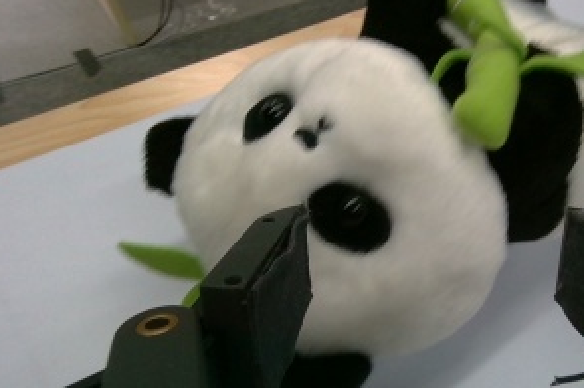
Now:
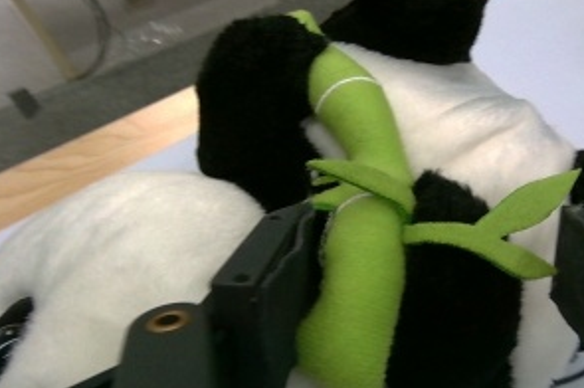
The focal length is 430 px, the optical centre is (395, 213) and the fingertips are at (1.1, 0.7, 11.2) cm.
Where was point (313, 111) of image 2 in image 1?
[449, 10]
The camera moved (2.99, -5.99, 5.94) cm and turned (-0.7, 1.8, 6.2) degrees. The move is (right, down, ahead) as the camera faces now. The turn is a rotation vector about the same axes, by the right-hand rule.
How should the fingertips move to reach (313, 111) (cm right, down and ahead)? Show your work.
In image 1: (449, 10)
Lens distortion: small
Corrected for the turn = (449, 10) rotated by (0.7, -1.8, -6.2) degrees = (413, 0)
Shift in y = 0 - 111 = -111 px
Pixels from centre = 0 - 213 = -213 px
Depth = (focal length * move down - pixels from centre * move ahead) / shift = (430 * (-5.99) - (-213) * 5.94) / (-111) = (-2575.7 - (-1265.22)) / (-111) = -1310.48 / (-111) = 11.8 cm
Right of the camera = (x - centre x) * depth / focal length = (313 - 395) * 11.8 / 430 = -2.3 cm
Down from the camera = (y - centre y) * depth / focal length = (111 - 213) * 11.8 / 430 = -2.8 cm
From the fingertips = (right, down, depth) - fingertips = (-2.3, -2.8, 11.8) - (1.1, 0.7, 11.2) = (-3.4, -3.5, 0.6) cm
Between the fingers? no
